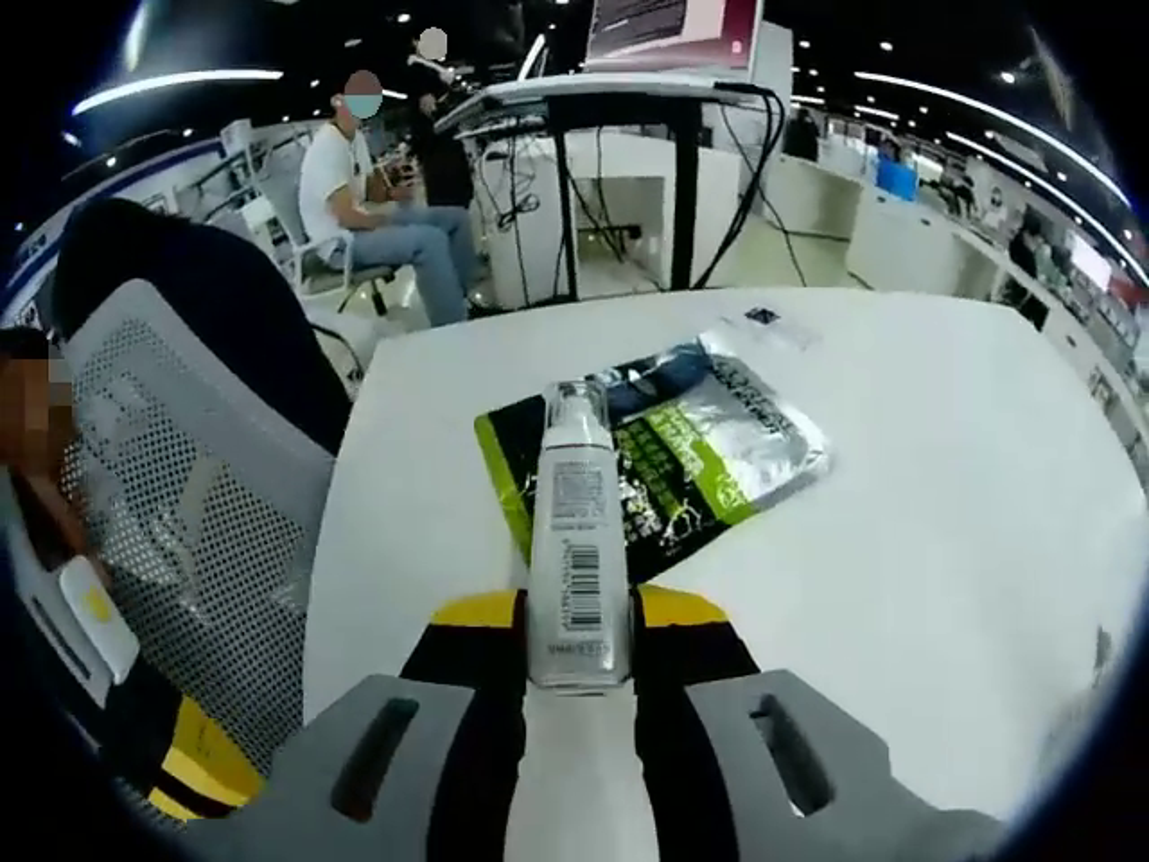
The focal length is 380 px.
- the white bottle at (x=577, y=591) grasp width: 0.028 meters
